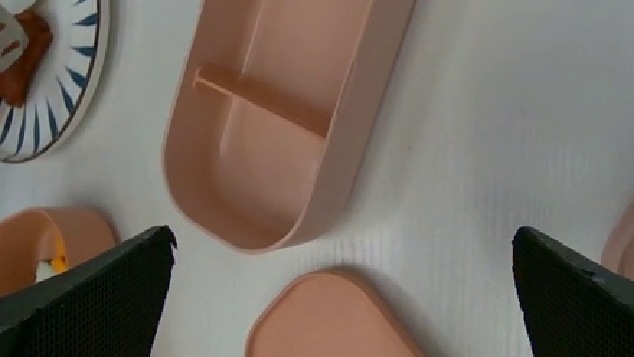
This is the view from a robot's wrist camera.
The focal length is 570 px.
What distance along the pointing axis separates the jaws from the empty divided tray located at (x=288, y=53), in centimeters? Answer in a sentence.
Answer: Depth-wise, along the approach, the empty divided tray located at (x=288, y=53) lies in front of the fingers by 16.4 centimeters.
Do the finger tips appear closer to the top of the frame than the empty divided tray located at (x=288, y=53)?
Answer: No.
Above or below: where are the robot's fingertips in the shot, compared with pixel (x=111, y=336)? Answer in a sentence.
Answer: In the shot, the robot's fingertips are above pixel (x=111, y=336).
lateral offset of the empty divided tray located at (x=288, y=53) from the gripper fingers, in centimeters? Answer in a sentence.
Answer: The side offset from the fingertips to the empty divided tray located at (x=288, y=53) works out to 3.1 centimeters left.
